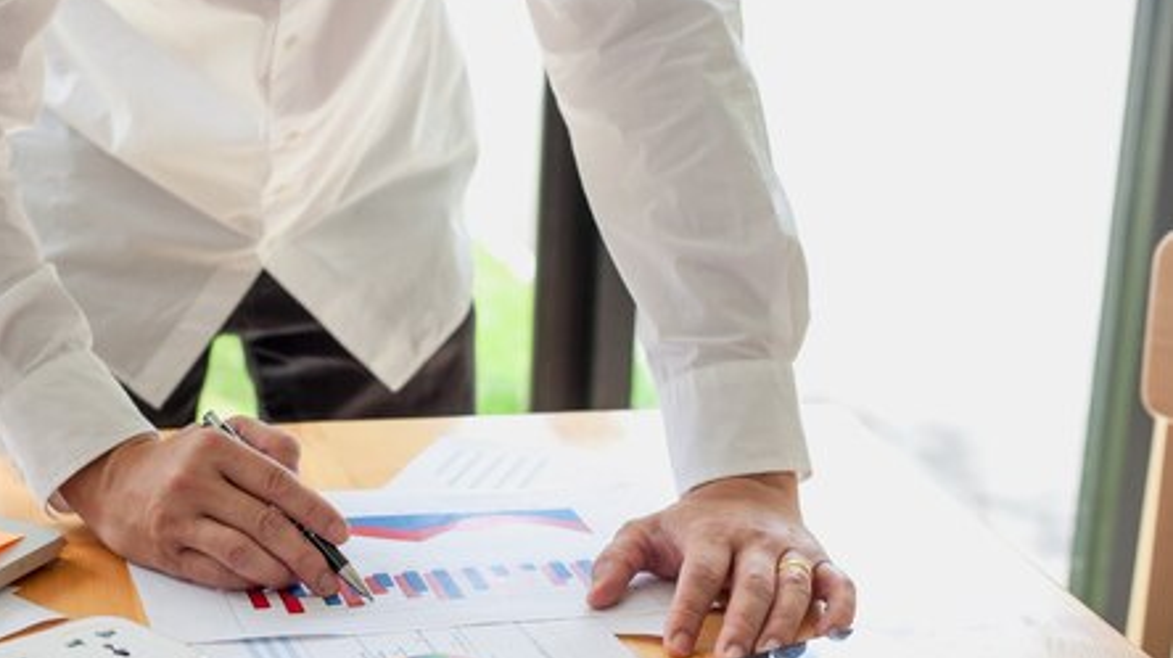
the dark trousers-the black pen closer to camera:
the black pen
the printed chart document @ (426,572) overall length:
0.28 m
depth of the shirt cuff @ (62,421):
1.69 m
